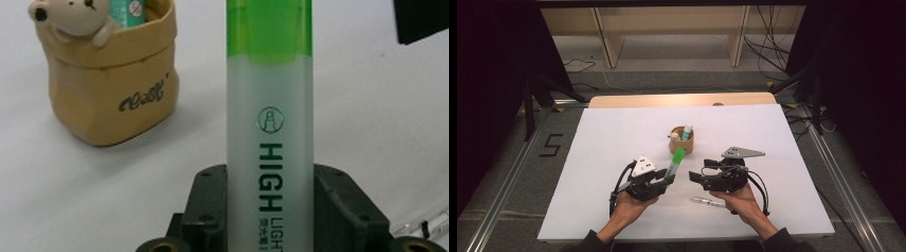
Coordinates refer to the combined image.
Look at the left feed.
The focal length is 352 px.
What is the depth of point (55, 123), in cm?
23.9
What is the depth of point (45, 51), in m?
0.192
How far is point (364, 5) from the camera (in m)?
0.416
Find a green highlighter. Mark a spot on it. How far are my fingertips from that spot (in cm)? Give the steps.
Where the fingertips would meet: pixel (270, 193), depth ~ 11.4 cm
Green highlighter: pixel (270, 138), depth ~ 8.2 cm
Forward = object depth - fingertip depth = 8.2 - 11.4 = -3.2 cm
Right of the fingertips ~ -0.3 cm
Down from the fingertips ~ -1.5 cm
Straight-line distance = sqrt(forward**2 + right**2 + down**2) = sqrt((-3.2)**2 + (-0.3)**2 + (-1.5)**2) = 3.5 cm
